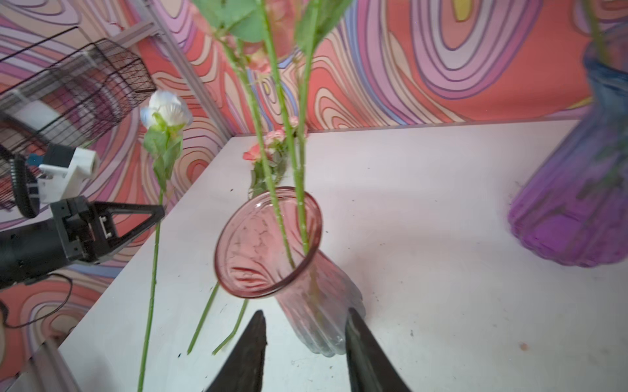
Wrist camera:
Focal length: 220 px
**To approach the purple-blue vase @ (559, 211) from its side facing away from the gripper, should you come in from the right or left, in the camera's view?**
Right

**After a horizontal flip of the image, would the purple-blue vase @ (559, 211) sit on the right side of the pink vase @ (325, 283)?**
No

